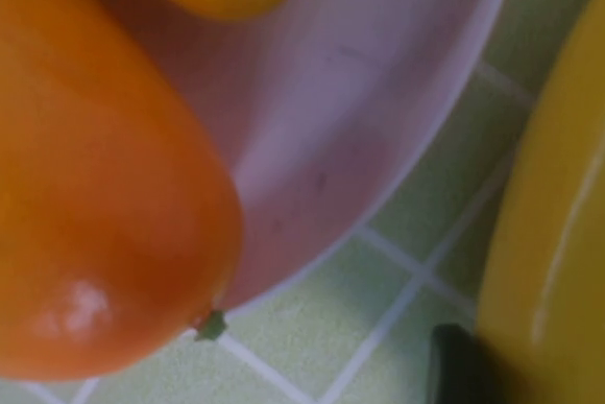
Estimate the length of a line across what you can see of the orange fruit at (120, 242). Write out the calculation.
True size ~ 5.6 cm
Endpoints: (120, 367), (121, 30)
Size in the image = sqrt((121 - 120)**2 + (367 - 30)**2) = 337 px
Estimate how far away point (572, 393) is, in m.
0.108
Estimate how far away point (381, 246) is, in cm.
13.2
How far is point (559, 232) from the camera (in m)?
0.101
